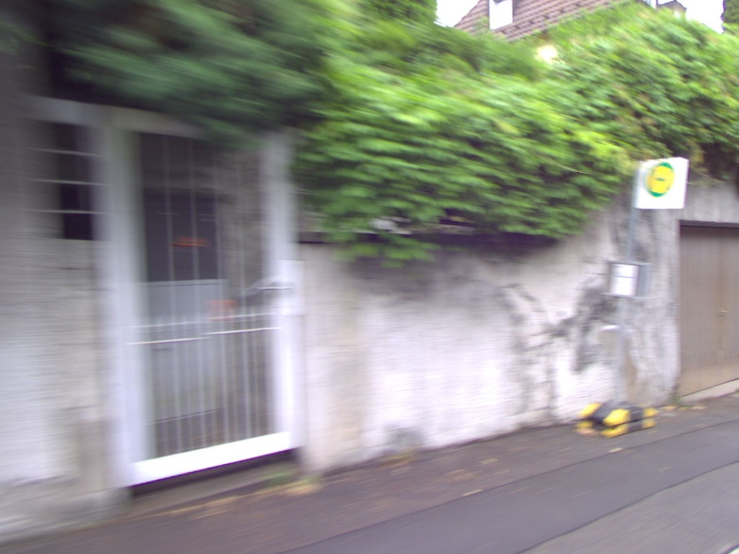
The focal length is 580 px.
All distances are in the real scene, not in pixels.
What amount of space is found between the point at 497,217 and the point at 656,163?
77.9 inches

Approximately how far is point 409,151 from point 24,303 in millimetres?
2356

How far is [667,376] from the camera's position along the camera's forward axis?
261 inches

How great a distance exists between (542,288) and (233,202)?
3.04 m

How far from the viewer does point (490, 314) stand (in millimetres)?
5004

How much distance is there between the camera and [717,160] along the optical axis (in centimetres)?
729

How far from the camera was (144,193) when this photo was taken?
17.4 ft

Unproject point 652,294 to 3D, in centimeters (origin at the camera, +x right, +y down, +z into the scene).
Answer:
(334, 19, 645)

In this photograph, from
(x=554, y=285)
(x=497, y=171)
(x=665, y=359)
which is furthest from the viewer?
(x=665, y=359)

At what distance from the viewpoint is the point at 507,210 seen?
4.52 m

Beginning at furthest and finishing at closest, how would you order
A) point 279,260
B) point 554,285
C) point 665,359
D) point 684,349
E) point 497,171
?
point 684,349 > point 665,359 > point 554,285 > point 497,171 > point 279,260

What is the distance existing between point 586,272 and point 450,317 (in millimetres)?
1889

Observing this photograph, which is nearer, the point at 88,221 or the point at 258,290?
the point at 258,290

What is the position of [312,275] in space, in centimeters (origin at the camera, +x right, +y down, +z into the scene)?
(-39, -1, 409)

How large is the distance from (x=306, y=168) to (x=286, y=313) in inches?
39.4

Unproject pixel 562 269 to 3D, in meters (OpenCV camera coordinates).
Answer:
(1.94, -0.08, 5.60)

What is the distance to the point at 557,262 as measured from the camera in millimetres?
5539

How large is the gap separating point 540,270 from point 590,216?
940 mm

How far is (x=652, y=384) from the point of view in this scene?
21.2 ft

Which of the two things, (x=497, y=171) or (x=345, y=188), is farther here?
(x=497, y=171)

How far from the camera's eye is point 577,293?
569cm

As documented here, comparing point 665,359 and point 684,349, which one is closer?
point 665,359

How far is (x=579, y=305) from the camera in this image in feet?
18.8
